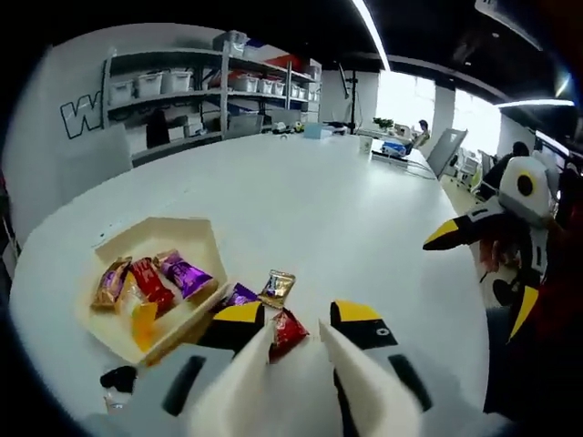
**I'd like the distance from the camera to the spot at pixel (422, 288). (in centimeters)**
18.1 centimeters

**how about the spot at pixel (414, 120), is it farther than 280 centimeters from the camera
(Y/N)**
Y

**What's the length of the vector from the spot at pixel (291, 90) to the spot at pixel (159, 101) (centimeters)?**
241.3 centimeters

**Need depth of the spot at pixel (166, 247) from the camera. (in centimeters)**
22.1 centimeters

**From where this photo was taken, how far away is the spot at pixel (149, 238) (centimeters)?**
22.5 centimeters

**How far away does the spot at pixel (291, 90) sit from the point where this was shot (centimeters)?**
301.5 centimeters

